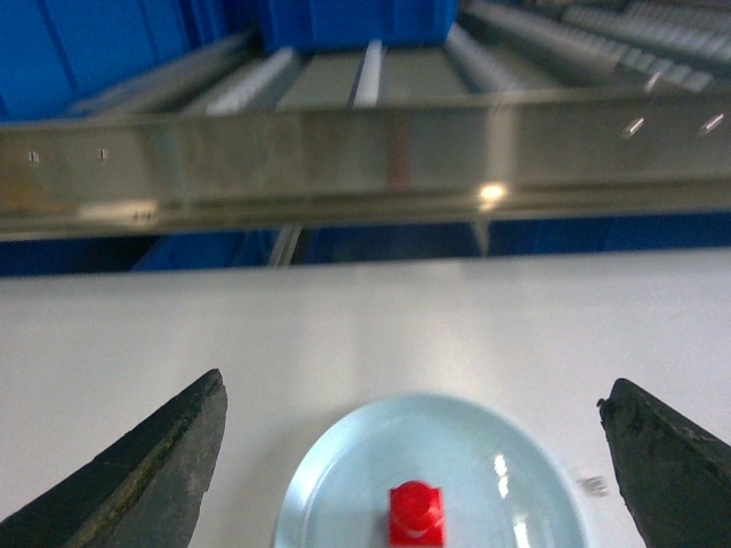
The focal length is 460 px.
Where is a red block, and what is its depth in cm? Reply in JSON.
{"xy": [416, 513], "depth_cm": 25.2}
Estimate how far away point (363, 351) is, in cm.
40.7
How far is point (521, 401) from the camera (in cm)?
36.1
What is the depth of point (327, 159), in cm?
37.5
